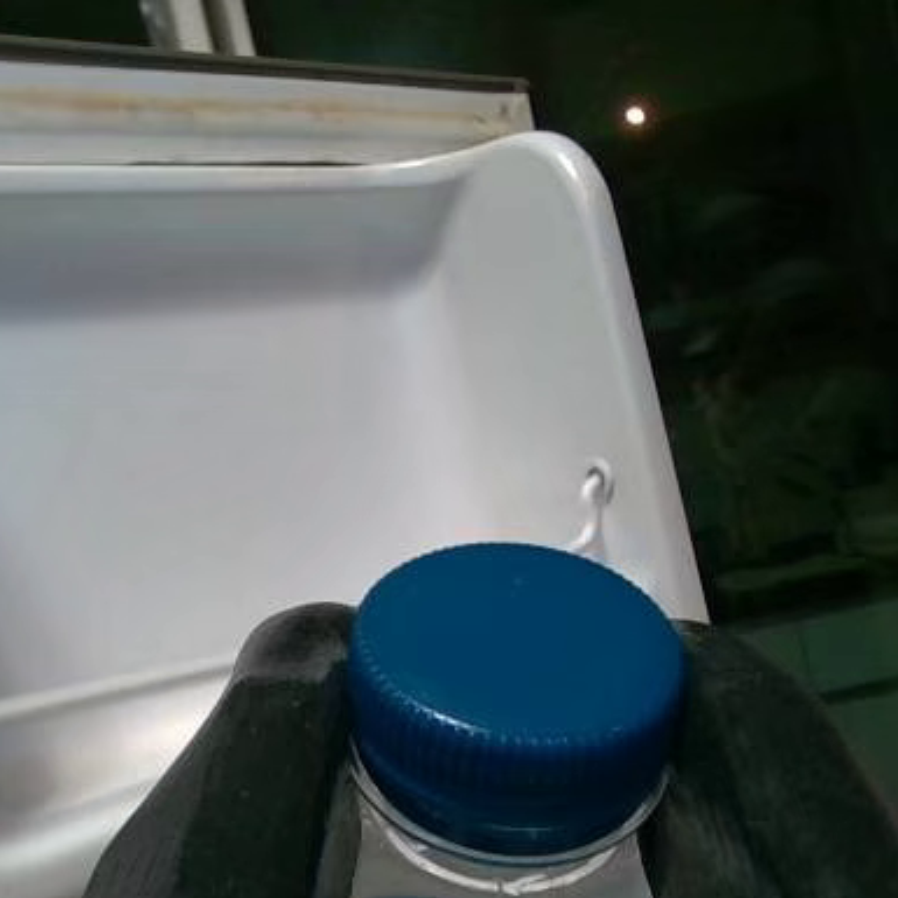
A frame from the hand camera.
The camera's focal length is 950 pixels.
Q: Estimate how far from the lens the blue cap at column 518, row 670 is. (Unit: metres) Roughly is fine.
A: 0.08 metres from the camera.
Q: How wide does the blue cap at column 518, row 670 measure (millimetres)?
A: I'd say 26 millimetres.
